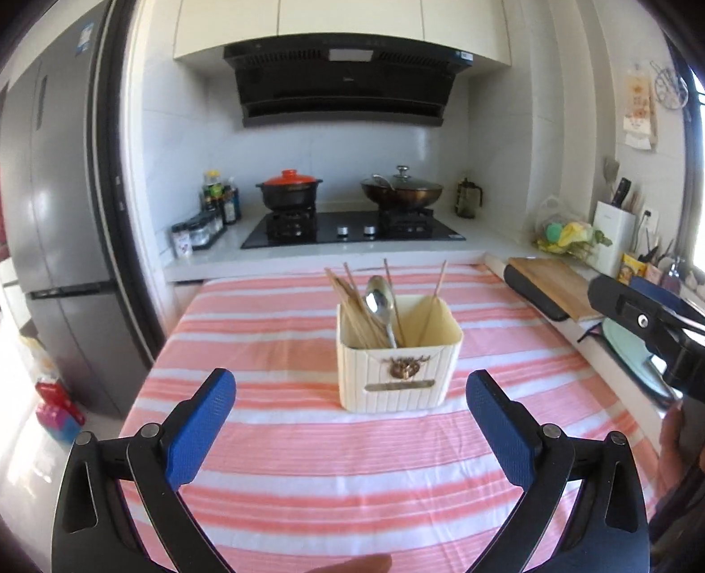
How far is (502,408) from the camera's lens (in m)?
0.08

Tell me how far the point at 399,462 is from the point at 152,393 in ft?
1.34

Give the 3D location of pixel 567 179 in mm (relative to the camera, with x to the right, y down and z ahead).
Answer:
(827, -414, 763)

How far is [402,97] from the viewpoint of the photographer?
0.94 m

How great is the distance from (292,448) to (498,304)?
56.3 cm

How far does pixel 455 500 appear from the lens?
235mm

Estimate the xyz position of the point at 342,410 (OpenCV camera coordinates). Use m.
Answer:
(-0.014, 0.177, 0.367)

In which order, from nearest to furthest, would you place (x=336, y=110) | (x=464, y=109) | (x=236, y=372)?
(x=236, y=372), (x=336, y=110), (x=464, y=109)

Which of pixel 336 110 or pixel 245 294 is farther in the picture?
pixel 336 110

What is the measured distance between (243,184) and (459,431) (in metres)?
1.24

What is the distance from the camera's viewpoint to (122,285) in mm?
628

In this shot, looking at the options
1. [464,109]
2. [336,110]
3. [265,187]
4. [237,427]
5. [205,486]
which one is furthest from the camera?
[464,109]

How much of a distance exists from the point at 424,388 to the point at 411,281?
409 mm

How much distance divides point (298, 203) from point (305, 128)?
0.44 metres

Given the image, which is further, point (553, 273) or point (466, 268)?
point (466, 268)

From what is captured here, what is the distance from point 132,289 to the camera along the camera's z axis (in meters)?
0.64

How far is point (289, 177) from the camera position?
2.971ft

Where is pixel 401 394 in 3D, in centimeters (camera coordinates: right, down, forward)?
(6.6, 14.4, 34.6)

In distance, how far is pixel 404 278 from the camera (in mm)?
739

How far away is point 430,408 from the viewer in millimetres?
365

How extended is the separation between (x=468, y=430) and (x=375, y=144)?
3.871 feet

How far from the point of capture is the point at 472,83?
977mm

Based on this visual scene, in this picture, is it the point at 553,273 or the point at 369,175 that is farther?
the point at 369,175
